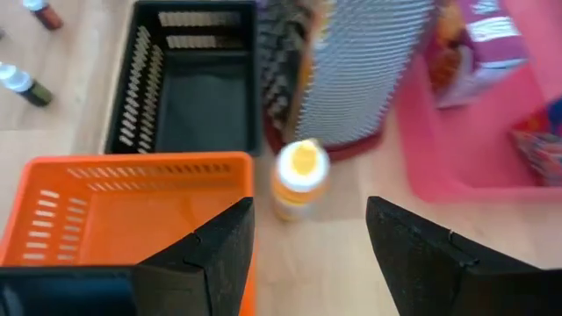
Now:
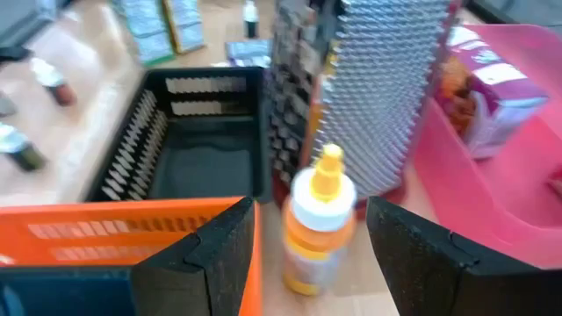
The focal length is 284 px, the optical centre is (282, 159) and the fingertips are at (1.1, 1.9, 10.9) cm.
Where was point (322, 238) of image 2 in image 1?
[301, 195]
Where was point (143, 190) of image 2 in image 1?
[150, 130]
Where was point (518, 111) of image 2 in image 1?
[496, 71]
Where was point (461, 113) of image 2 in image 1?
[447, 64]
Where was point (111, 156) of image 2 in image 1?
[119, 106]
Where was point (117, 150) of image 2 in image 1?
[124, 99]
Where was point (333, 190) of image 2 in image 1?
[309, 168]
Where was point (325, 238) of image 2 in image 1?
[303, 195]
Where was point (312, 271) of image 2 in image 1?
[293, 211]
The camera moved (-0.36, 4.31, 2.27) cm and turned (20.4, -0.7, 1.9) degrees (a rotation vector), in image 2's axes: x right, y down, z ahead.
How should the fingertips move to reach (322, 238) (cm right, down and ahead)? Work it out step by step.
In image 1: (301, 195)
Lens distortion: small
Corrected for the turn = (301, 195) rotated by (-20.4, 0.7, -1.9) degrees = (310, 307)
Parallax in y = 307 − 238 = 69 px
Pixels from centre = 307 − 159 = 148 px
Depth = (focal length × move down − pixels from centre × move ahead) / parallax = (284 × 4.31 − 148 × 2.27) / 69 = (1224.04 − 335.96) / 69 = 888.08 / 69 = 12.9 cm
Right of the camera = (x − centre x) × depth / focal length = (322 − 282) × 12.9 / 284 = 1.8 cm
Down from the camera = (y − centre y) × depth / focal length = (238 − 159) × 12.9 / 284 = 3.6 cm
From the fingertips = (right, down, depth) − fingertips = (1.8, 3.6, 12.9) − (1.1, 1.9, 10.9) = (0.7, 1.7, 2.0) cm
If I closed now, would that point be between the fingertips? no
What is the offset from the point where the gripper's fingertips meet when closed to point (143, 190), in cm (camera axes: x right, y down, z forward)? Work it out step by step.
In image 1: (150, 130)
Lens distortion: small
Corrected for the turn = (150, 130) rotated by (-20.4, 0.7, -1.9) degrees = (151, 237)
Parallax in y = 237 − 190 = 47 px
Pixels from centre = 237 − 159 = 78 px
Depth = (focal length × move down − pixels from centre × move ahead) / parallax = (284 × 4.31 − 78 × 2.27) / 47 = (1224.04 − 177.06) / 47 = 1046.98 / 47 = 22.3 cm
Right of the camera = (x − centre x) × depth / focal length = (143 − 282) × 22.3 / 284 = -10.9 cm
Down from the camera = (y − centre y) × depth / focal length = (190 − 159) × 22.3 / 284 = 2.4 cm
From the fingertips = (right, down, depth) − fingertips = (-10.9, 2.4, 22.3) − (1.1, 1.9, 10.9) = (-12.0, 0.5, 11.4) cm
If I closed now, would that point be between the fingertips? no
